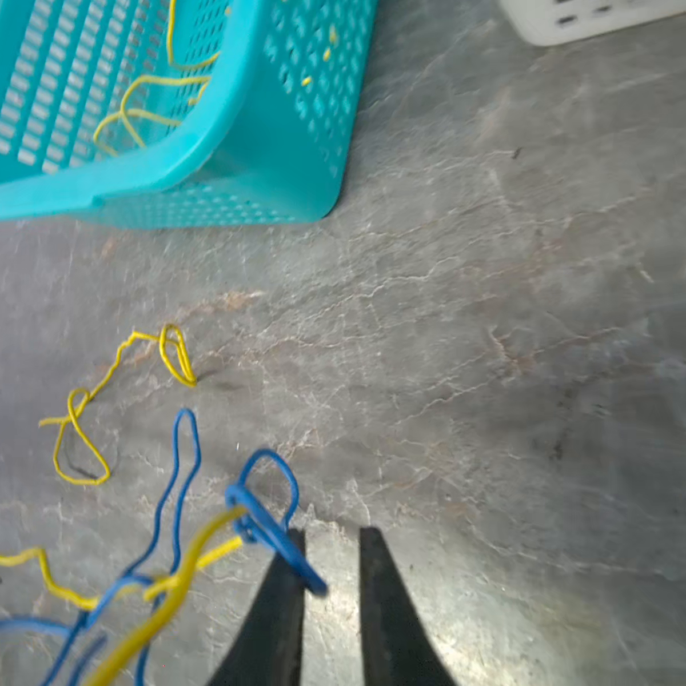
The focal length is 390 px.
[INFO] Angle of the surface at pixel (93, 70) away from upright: 14°
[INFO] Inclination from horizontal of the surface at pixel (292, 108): 76°
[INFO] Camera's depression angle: 59°
